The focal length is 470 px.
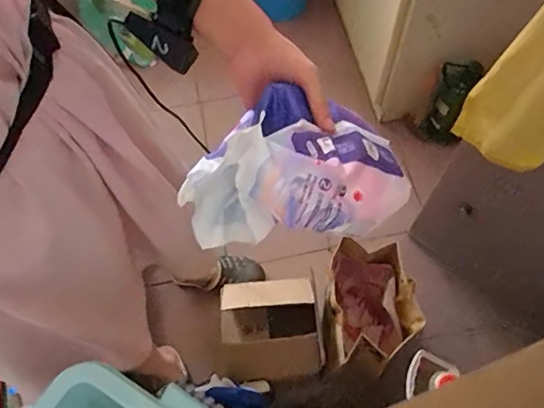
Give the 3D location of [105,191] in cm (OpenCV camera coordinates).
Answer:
(-17.8, -1.3, 50.6)

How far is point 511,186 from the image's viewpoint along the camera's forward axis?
1.289 m

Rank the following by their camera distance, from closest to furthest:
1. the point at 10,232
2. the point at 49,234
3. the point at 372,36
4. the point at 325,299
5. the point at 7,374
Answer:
the point at 10,232 < the point at 49,234 < the point at 7,374 < the point at 325,299 < the point at 372,36

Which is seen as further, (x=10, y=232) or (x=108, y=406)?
(x=108, y=406)

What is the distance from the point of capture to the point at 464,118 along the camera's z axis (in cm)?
80.1

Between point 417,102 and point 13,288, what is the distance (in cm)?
131.5

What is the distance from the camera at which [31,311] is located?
1.551ft

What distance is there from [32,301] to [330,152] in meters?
0.323

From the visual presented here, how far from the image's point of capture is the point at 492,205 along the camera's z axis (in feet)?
4.386

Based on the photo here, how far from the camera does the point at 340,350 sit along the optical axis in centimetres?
99.7

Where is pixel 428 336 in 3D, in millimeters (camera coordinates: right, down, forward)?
(432, 364, 1300)

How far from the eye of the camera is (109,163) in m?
0.492

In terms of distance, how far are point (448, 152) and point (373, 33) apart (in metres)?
0.450

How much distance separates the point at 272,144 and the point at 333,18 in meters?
1.465

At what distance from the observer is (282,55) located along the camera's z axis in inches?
18.09

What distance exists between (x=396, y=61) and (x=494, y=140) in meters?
0.750

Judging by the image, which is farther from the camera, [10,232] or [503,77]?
[503,77]

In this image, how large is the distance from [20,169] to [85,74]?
0.114 metres

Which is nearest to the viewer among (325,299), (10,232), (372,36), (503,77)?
(10,232)

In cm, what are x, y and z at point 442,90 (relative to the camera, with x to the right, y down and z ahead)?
(49.9, -33.2, 137.0)

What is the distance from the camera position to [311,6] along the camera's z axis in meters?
1.799

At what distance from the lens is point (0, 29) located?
32.9cm
